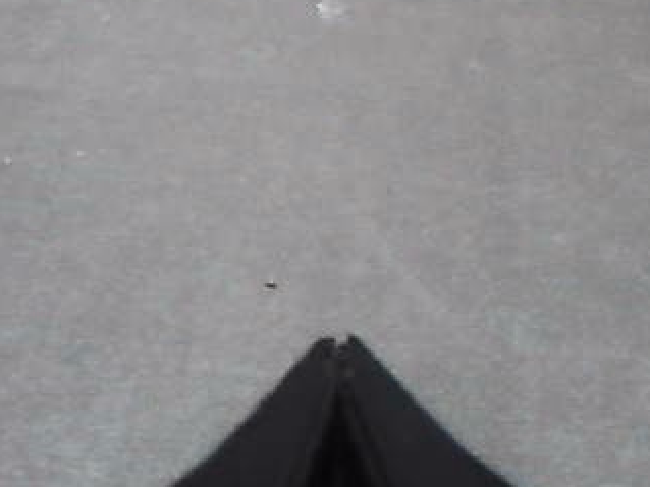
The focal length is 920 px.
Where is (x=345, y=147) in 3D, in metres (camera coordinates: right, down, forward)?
(0.008, -0.037, 0.354)

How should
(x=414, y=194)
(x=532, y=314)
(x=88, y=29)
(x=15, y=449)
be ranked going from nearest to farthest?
(x=15, y=449), (x=532, y=314), (x=414, y=194), (x=88, y=29)

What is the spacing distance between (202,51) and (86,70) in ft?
0.166

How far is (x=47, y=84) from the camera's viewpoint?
1.227 ft

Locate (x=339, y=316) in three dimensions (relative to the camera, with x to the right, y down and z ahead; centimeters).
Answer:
(0.4, 2.3, 28.8)

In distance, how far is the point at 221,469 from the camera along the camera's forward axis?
0.308 ft

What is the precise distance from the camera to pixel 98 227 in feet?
1.023

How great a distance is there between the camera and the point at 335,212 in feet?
1.067

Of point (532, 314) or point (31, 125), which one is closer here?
point (532, 314)

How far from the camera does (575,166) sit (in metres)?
0.354

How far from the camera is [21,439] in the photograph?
0.249 m

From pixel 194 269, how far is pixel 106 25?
0.166 m

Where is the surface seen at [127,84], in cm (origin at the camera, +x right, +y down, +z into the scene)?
(-8.1, -6.5, 37.8)

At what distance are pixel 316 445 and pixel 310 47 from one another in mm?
326

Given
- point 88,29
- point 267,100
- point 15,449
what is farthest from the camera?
point 88,29

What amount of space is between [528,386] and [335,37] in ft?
0.679

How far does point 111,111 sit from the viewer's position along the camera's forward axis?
1.191ft

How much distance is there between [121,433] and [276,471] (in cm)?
16.8

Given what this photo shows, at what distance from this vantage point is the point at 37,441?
0.815 ft

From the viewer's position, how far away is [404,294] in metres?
0.297

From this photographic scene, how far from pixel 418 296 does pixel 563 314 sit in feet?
0.151

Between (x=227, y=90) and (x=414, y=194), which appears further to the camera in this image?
(x=227, y=90)

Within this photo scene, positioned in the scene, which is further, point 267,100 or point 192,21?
point 192,21
